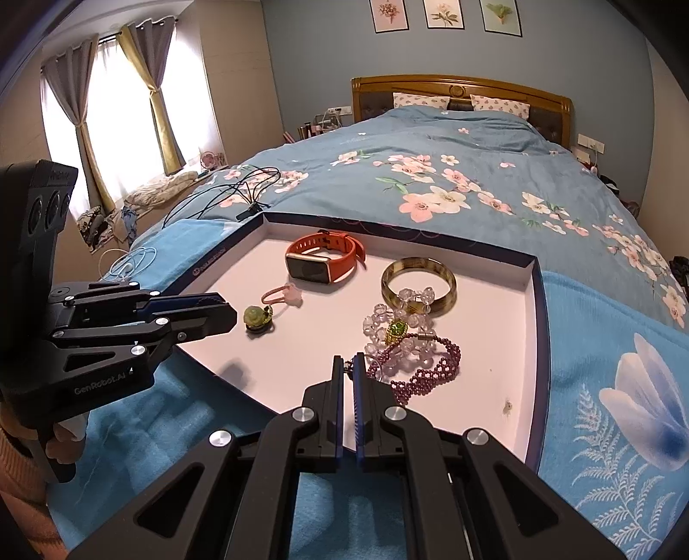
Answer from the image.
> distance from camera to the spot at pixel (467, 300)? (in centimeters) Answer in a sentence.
The camera sees the spot at pixel (467, 300) at a depth of 19.5 centimeters.
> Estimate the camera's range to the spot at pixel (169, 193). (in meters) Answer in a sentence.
Along the camera's viewing axis, the spot at pixel (169, 193) is 1.644 meters out.
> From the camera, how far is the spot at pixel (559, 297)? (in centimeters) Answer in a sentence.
From the viewpoint of this photo, the spot at pixel (559, 297) is 17.5 centimeters away.
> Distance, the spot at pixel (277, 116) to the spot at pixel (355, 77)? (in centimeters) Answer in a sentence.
A straight line from the spot at pixel (277, 116) to the spot at pixel (355, 77) would be 99.9 centimeters long.
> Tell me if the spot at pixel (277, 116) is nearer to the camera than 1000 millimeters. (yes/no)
no
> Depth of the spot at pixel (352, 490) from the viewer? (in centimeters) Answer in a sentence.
Looking through the camera, the spot at pixel (352, 490) is about 10.9 centimeters away.
